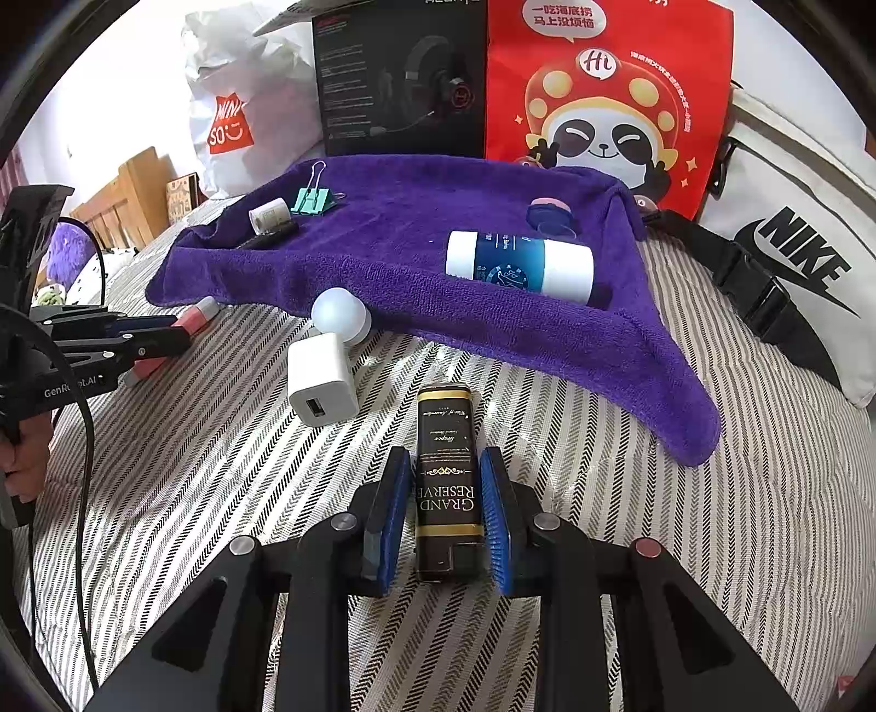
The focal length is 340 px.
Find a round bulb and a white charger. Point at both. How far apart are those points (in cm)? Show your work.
Round bulb: at (339, 313), depth ≈ 13.9 cm
White charger: at (321, 386), depth ≈ 12.2 cm
Difference across the image ≈ 3.1 cm
Depth difference = 13.9 - 12.2 = 1.7 cm
Distance = √(difference across the image² + depth difference²) = √(3.1² + 1.7²) = 3.5 cm
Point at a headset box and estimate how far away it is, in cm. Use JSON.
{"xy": [381, 97], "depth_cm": 27.6}
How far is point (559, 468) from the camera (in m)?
0.12
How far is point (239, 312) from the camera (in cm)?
19.1
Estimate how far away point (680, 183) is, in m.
0.22
